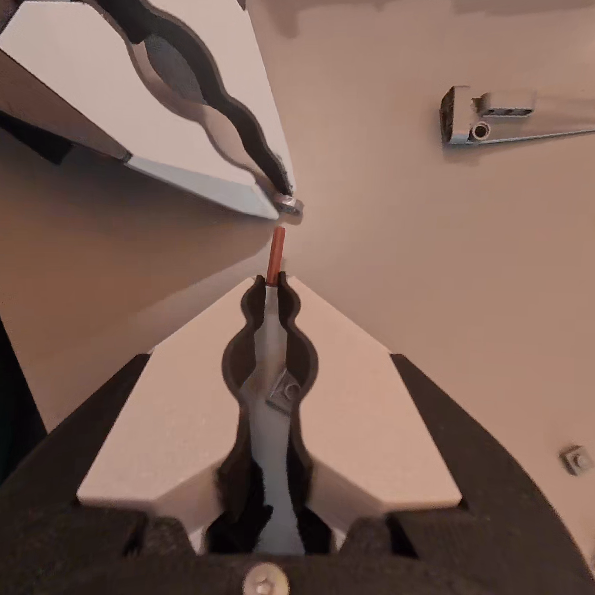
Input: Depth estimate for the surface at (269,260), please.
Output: That's 6 inches.
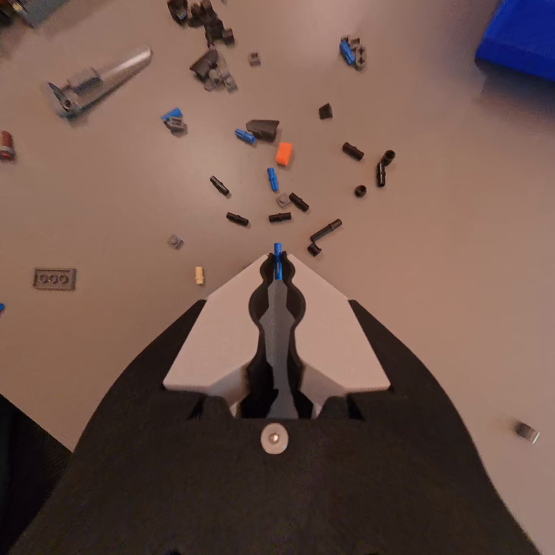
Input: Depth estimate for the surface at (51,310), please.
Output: That's 7 inches.
